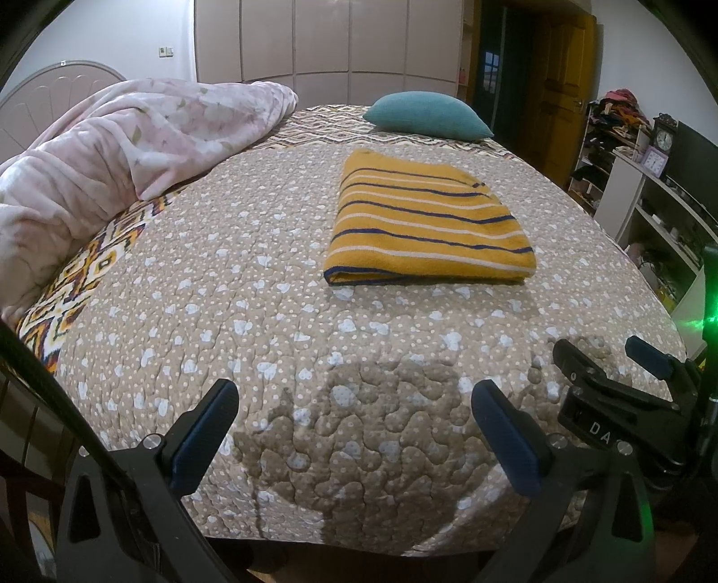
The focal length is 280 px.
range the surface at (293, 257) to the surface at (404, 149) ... 49 cm
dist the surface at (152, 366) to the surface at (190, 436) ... 16 cm
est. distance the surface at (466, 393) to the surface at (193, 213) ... 44 cm
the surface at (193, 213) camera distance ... 37 cm
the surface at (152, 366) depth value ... 18 cm
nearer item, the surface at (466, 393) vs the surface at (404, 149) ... the surface at (466, 393)
